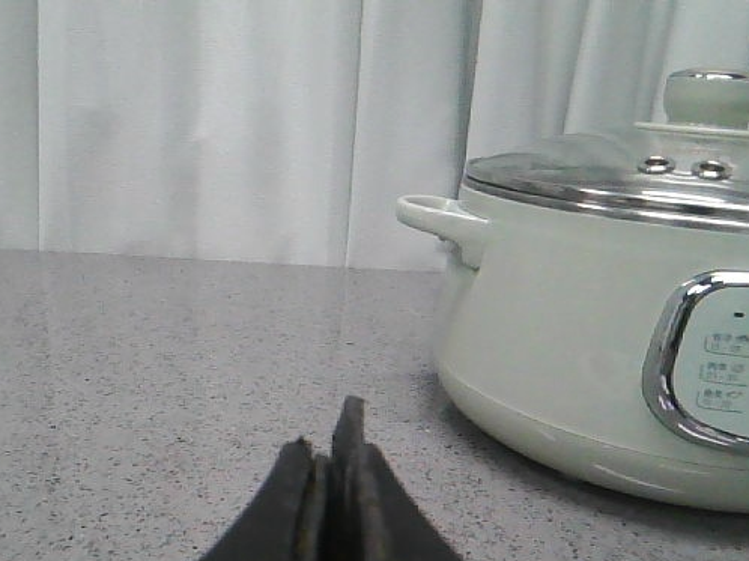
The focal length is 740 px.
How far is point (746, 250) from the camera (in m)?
0.283
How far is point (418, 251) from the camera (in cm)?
79.1
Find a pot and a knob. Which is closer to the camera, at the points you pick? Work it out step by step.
Pot: at (626, 334), depth ≈ 30.4 cm
Knob: at (716, 98), depth ≈ 36.1 cm
Comparison: 30.4 < 36.1
Closer: pot
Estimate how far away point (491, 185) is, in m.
0.357
